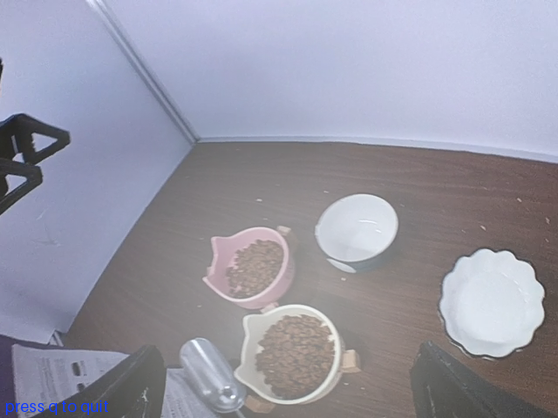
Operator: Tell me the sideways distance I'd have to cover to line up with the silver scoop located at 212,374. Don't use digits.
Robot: One hundred millimetres to the left
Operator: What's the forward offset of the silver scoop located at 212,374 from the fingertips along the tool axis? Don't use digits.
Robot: One hundred seventy millimetres
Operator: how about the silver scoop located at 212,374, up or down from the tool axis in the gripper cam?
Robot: Down
